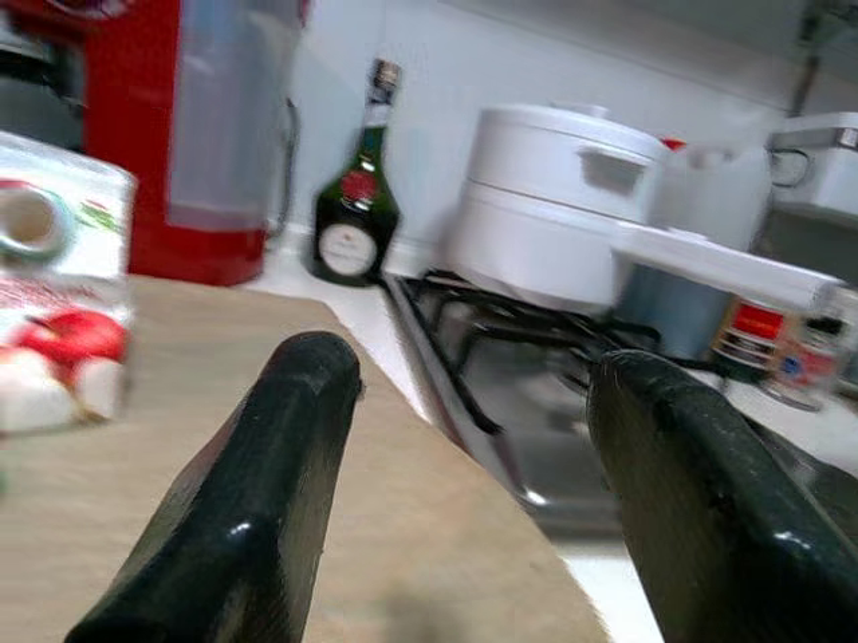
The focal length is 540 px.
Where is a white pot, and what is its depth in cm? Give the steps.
Pixel: (579, 160)
Edges: (477, 131), (659, 175)
Span in pixels = sqrt((659 - 477)^2 + (175 - 131)^2) = 187 px
Physical span ≈ 17.9 cm
Depth = focal length * physical span / span in pixels = 540 * 17.9 / 187 = 51.7 cm
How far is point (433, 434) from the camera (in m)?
0.309
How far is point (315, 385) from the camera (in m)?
0.077
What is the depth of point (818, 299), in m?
0.391
